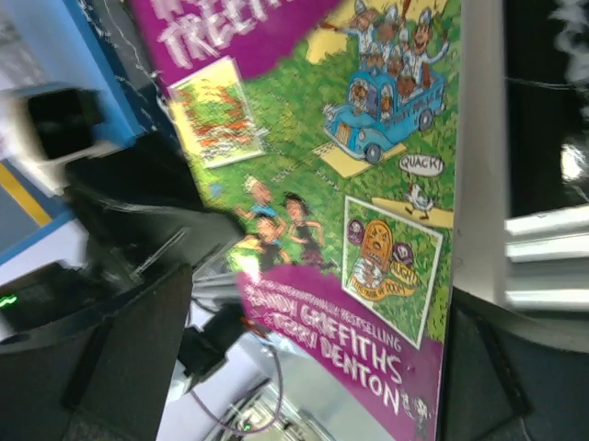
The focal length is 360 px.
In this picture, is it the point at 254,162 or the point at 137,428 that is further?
the point at 254,162

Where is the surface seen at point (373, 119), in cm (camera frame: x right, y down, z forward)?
(2.2, -3.0, 10.4)

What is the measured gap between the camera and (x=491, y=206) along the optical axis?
17.0cm

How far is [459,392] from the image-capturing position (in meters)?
0.09

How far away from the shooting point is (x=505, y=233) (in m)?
0.18

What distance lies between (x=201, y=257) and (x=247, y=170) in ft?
0.21

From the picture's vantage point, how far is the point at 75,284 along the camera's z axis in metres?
0.26

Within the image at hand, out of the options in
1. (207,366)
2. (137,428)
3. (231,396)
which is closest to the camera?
(137,428)

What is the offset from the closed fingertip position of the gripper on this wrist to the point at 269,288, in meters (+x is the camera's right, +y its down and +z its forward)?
(-0.012, 0.012, 0.028)

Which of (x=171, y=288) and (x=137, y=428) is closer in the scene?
(x=137, y=428)

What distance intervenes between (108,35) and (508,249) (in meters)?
0.36

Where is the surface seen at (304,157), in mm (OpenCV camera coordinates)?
(2, -24, 129)

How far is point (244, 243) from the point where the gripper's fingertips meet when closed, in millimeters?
37

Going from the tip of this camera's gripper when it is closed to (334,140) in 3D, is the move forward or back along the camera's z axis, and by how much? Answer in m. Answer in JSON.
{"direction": "back", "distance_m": 0.033}

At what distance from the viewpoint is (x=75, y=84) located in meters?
0.42

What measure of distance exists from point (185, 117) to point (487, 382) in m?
0.14

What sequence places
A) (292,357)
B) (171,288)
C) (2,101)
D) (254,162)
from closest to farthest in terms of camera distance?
(171,288), (254,162), (2,101), (292,357)

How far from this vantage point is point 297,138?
0.13m

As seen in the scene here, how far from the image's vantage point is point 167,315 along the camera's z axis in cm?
12.1

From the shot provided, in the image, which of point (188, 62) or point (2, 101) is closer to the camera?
point (188, 62)

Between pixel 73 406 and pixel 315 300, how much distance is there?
0.10 meters

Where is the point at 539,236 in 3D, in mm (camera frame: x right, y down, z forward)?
(113, 6, 167)

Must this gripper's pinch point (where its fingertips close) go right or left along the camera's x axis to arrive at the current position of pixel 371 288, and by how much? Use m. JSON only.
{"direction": "right", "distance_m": 0.027}

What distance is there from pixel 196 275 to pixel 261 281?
0.152 ft

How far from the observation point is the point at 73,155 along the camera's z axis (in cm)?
23.2

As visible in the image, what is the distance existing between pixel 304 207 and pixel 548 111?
97 millimetres

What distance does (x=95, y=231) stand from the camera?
0.706ft
